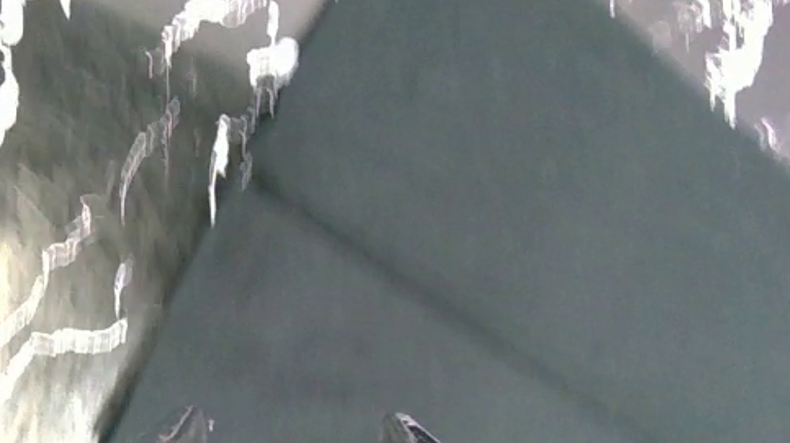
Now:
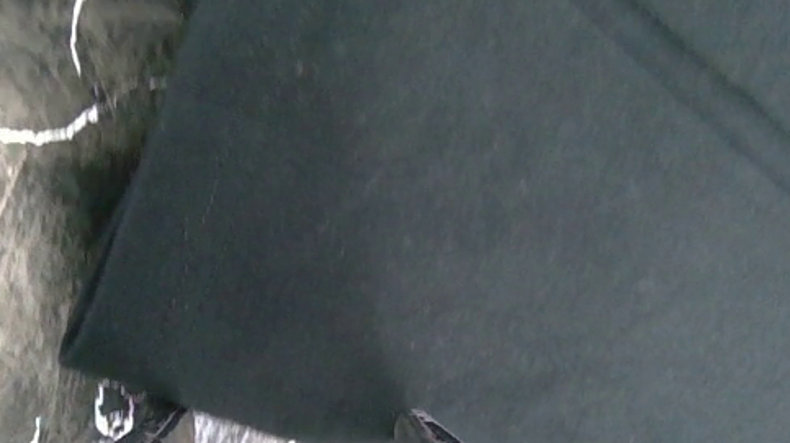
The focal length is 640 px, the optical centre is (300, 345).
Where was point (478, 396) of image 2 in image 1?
out of view
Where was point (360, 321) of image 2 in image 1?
[268, 434]
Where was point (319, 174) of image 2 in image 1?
[244, 351]
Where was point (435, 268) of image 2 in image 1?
[313, 404]
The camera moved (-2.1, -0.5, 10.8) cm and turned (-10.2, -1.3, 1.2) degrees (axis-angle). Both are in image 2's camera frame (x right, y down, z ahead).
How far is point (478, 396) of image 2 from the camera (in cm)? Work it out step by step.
Same point in image 1: out of view, so can't triangulate
Depth by eye ~ 16.6 cm
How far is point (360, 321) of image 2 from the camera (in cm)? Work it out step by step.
Same point in image 1: (268, 434)
Lens distortion: small
Corrected for the turn = (268, 434) rotated by (10.2, 1.3, -1.2) degrees = (283, 320)
Disparity in x = 283 - 360 = -77 px
Pixels from centre = 283 - 300 = -17 px
Depth = (focal length * move right - pixels from centre * move ahead) / disparity = (640 * (-2.1) - (-17) * 10.8) / (-77) = (-1344 - (-183.6)) / (-77) = -1160.4 / (-77) = 15.1 cm
